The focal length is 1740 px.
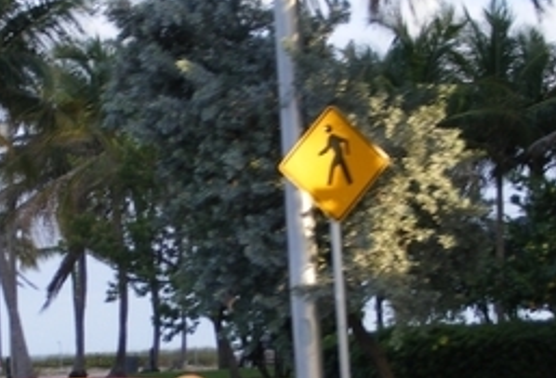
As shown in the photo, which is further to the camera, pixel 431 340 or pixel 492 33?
pixel 492 33

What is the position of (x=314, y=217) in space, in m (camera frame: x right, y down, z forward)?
(0.37, 0.29, 17.74)

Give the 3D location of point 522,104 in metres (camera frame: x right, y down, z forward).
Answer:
(6.01, -2.08, 43.61)

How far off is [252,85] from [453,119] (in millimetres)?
23100

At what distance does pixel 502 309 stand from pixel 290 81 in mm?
18673

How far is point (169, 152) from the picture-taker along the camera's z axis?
61.2ft

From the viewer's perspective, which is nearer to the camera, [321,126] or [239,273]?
[321,126]

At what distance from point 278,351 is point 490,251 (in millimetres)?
2600

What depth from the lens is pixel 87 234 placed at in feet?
122

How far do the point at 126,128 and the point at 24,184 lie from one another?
20.5 metres

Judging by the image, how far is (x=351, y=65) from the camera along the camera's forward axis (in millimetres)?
17667

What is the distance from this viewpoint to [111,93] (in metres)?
19.2

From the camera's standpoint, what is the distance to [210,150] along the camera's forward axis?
18250mm

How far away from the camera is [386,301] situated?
1806 centimetres

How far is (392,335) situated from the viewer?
19500 mm

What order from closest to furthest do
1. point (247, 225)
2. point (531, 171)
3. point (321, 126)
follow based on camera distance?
point (321, 126) < point (247, 225) < point (531, 171)

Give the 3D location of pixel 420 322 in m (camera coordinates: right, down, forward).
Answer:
(1.47, 1.39, 18.17)

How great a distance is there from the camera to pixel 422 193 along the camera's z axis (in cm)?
1790

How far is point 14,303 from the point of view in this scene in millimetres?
31920

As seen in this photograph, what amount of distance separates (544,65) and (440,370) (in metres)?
25.7

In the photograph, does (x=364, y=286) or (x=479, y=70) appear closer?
(x=364, y=286)

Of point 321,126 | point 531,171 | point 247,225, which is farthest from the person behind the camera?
point 531,171

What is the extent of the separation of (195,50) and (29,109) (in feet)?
46.8
